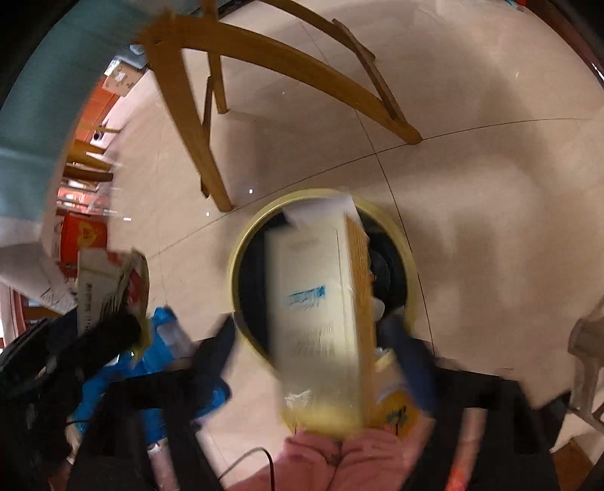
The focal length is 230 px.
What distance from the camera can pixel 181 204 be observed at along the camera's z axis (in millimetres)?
700

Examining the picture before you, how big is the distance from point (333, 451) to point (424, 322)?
343 mm

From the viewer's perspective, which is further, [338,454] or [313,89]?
[313,89]

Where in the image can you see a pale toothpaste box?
[317,314]

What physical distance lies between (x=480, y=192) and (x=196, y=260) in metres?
0.801

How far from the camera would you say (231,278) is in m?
0.296

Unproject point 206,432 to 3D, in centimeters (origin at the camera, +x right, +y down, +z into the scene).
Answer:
(-40.9, 67.4, 64.7)

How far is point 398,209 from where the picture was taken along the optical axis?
48.2cm

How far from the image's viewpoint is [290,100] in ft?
1.901

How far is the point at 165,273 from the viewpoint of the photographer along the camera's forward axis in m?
0.712

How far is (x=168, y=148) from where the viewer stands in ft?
2.511

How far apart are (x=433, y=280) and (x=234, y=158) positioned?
63.0cm

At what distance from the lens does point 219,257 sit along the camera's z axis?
24.74 inches

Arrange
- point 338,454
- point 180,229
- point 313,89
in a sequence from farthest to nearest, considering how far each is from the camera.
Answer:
point 180,229
point 313,89
point 338,454

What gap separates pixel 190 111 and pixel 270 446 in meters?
0.868

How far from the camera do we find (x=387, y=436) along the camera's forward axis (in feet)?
1.156

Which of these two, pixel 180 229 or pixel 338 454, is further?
pixel 180 229

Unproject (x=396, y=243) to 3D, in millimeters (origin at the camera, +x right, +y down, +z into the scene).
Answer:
(97, -18, 253)
